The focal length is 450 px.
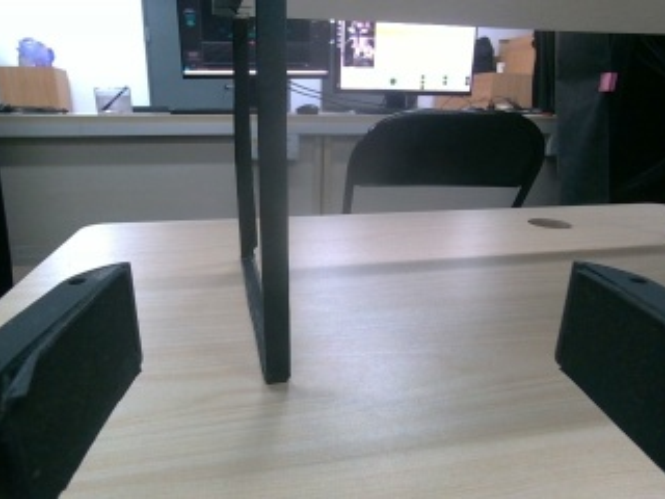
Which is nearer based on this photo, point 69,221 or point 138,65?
point 69,221

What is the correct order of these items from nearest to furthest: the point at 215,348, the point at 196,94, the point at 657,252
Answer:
the point at 215,348, the point at 657,252, the point at 196,94

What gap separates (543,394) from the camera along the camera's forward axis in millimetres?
229

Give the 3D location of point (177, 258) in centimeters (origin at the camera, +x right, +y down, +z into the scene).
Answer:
(-14.4, 0.9, 41.0)

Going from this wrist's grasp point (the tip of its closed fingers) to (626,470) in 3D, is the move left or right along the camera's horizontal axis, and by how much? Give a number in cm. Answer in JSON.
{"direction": "right", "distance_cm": 11.3}

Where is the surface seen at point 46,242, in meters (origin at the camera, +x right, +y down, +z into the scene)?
(-0.955, -0.024, 1.440)

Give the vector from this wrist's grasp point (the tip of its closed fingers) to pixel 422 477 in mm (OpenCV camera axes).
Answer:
(32, 81, 62)

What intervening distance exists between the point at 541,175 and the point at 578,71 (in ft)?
1.403

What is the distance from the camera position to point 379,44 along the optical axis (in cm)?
180.4

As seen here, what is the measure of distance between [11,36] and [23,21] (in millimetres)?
171

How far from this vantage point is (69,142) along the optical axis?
4.498 feet

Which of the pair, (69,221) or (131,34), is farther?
(131,34)

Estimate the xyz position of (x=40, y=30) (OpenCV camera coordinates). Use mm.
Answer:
(-2589, -1944, 3806)

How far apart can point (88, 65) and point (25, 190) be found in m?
3.251

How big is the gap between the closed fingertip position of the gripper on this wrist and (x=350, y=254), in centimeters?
31.6

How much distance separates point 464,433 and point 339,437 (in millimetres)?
55

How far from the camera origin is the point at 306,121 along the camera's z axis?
1539mm

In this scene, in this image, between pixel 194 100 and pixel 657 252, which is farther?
pixel 194 100

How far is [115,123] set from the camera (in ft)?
4.516

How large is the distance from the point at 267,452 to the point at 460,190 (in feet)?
5.191

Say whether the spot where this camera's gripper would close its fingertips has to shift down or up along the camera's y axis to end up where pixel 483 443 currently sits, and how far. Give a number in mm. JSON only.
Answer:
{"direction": "down", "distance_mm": 75}

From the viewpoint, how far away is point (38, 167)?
4.493 ft

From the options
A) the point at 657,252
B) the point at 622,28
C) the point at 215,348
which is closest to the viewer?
the point at 215,348

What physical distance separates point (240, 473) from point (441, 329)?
16.3cm

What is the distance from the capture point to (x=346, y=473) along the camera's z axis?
0.176 meters

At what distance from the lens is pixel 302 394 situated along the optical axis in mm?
223

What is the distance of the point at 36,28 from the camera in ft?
12.452
